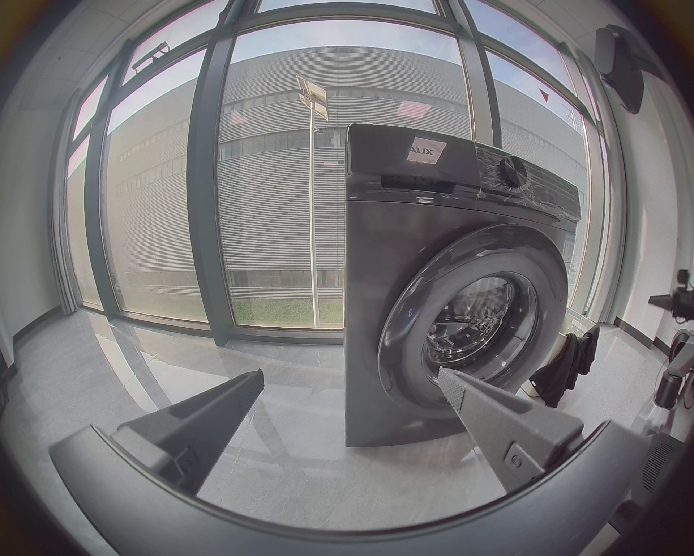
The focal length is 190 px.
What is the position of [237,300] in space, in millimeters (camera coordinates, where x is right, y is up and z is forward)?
(-652, -132, 1023)

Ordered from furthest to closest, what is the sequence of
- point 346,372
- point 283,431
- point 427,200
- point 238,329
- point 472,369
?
1. point 238,329
2. point 283,431
3. point 472,369
4. point 346,372
5. point 427,200

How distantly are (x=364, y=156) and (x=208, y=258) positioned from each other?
3.139 ft

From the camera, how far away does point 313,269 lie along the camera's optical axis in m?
0.965

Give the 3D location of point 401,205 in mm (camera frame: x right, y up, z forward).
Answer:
(81, 107, 260)

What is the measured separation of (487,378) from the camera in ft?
1.245

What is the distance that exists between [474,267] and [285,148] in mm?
945

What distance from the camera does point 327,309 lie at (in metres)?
1.037

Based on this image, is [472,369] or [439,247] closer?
[439,247]

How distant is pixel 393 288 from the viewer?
0.996 ft

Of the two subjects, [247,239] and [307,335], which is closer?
[247,239]

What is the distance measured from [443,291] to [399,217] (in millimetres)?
134

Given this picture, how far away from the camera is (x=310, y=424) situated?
0.565 meters

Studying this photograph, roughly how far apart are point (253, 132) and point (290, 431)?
132.5cm

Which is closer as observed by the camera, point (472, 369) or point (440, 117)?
point (472, 369)

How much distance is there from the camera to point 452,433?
1.546ft

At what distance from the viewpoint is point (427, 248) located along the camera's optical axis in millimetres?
281

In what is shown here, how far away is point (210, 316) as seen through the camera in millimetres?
889

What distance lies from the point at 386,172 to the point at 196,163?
0.963 meters

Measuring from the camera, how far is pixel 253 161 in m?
0.793

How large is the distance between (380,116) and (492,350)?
3.454 feet

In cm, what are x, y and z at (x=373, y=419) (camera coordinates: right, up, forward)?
(7.1, -36.6, 41.2)

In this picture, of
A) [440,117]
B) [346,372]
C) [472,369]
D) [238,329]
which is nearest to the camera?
[346,372]
